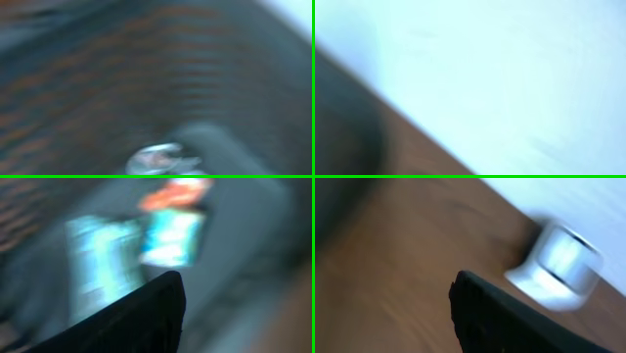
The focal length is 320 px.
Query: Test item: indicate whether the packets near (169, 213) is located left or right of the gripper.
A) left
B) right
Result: A
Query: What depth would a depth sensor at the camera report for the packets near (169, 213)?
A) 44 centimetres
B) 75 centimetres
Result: A
